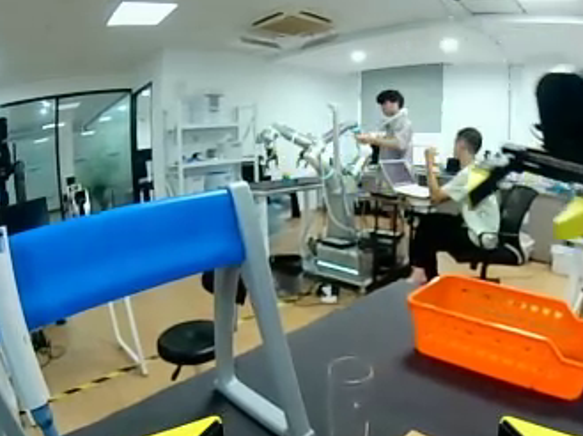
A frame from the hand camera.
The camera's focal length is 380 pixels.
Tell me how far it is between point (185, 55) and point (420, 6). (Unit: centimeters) 297.0 centimeters
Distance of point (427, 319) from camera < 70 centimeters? yes
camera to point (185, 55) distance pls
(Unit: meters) Approximately 4.589 meters.
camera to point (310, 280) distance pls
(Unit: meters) It's roughly 3.031 meters from the lens.
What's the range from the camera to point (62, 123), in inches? Around 188.2 inches.
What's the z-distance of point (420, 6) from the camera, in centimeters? Depth: 325.7 centimeters.
